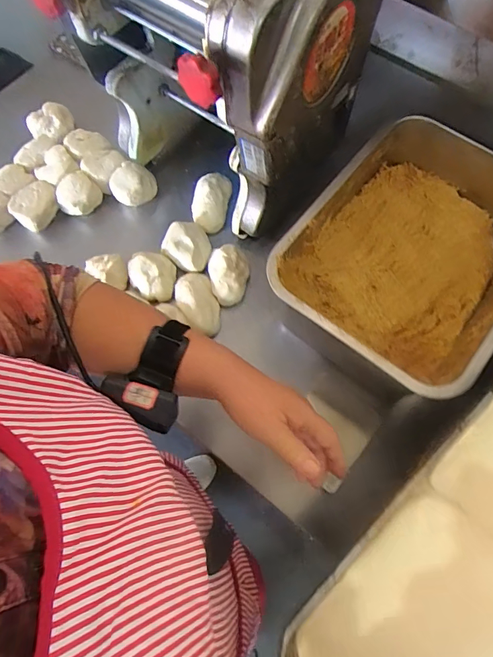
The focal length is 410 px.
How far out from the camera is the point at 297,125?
465 mm

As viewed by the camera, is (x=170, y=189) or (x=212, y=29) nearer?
(x=212, y=29)

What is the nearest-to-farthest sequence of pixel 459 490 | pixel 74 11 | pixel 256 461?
pixel 459 490 < pixel 74 11 < pixel 256 461

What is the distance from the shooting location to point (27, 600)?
0.192m

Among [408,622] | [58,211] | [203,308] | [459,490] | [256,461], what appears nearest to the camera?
[408,622]

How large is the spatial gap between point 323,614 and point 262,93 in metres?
0.466

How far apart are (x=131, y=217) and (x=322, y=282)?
33.5 cm

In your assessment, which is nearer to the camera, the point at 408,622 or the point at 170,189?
the point at 408,622

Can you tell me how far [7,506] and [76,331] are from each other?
7.22 inches

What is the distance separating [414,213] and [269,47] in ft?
1.107

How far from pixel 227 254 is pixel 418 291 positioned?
0.924 feet

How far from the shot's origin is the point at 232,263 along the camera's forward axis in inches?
24.42

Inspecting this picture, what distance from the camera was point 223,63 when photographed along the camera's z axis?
0.377 m

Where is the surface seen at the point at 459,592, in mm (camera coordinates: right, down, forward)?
(177, 220, 344)

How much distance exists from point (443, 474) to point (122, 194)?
58.5cm

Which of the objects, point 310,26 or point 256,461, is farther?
point 256,461

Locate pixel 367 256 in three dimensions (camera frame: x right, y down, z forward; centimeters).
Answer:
(17.2, -10.1, 58.5)

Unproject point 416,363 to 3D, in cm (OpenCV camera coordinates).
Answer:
(22.4, 4.7, 54.4)

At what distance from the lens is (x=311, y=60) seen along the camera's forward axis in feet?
1.322

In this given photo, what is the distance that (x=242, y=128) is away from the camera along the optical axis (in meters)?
0.428

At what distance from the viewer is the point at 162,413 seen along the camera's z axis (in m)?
0.362

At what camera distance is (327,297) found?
568 millimetres

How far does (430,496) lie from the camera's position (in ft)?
1.221
